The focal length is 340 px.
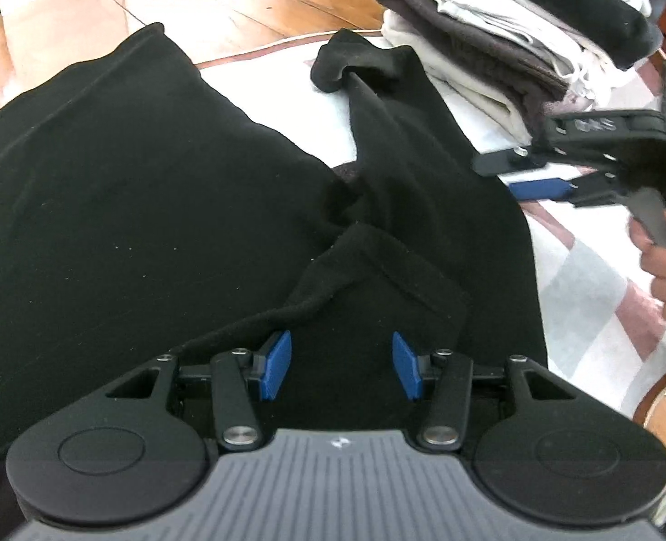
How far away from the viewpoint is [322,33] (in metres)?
0.345

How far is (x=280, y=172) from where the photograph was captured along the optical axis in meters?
0.214

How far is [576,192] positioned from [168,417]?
323 mm

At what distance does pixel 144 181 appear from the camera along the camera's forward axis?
0.633 feet

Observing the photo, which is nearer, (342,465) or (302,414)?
(342,465)

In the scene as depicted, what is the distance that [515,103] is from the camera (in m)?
0.318

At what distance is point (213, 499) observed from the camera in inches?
1.84

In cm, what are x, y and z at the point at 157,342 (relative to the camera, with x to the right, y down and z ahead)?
(-9.0, 3.7, 15.3)

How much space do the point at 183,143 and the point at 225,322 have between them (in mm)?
134

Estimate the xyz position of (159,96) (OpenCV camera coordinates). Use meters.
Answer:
(-0.147, -0.146, 0.230)

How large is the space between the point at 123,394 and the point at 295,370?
9.3cm

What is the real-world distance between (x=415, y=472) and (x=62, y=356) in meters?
0.185

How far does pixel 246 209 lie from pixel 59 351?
0.144 metres

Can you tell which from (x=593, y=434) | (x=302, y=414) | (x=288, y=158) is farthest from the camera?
(x=288, y=158)

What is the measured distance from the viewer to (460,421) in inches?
2.60

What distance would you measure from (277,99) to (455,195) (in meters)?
0.168

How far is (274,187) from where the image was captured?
0.210 meters

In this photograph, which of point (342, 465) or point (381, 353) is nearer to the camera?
point (342, 465)

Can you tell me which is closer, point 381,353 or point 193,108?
point 381,353

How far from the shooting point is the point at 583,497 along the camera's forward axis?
0.039 metres

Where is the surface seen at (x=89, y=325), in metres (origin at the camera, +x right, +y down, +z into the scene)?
(-0.135, 0.030, 0.149)

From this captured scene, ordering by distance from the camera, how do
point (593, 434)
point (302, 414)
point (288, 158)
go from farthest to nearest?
point (288, 158)
point (302, 414)
point (593, 434)

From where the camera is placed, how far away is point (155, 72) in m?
0.246
